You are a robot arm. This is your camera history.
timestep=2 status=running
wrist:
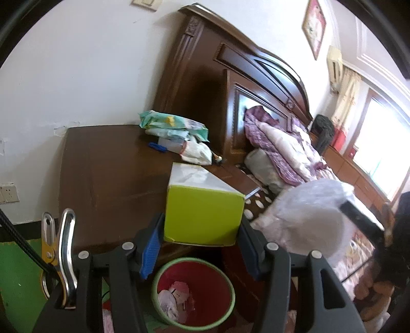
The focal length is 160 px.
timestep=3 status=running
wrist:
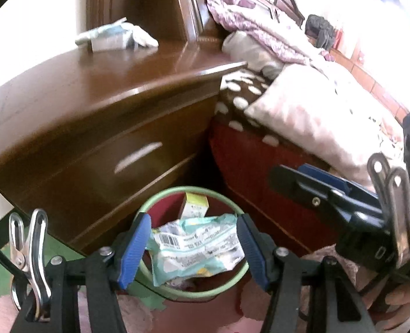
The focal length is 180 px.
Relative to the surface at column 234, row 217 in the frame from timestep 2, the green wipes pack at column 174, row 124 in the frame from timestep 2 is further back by 0.297 m.
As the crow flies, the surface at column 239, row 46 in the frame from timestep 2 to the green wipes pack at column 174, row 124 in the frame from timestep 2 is 0.464 m.
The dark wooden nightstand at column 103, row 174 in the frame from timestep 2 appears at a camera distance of 0.253 m.
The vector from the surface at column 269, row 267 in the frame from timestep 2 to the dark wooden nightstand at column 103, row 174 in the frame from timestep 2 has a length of 0.289 m.
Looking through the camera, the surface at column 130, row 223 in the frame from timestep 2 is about 0.198 m away.
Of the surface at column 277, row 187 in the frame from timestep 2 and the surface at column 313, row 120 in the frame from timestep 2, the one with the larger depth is the surface at column 313, row 120 in the frame from timestep 2.
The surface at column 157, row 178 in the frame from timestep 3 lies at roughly 0.355 m from the camera.
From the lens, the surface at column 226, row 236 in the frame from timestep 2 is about 0.096 m away.
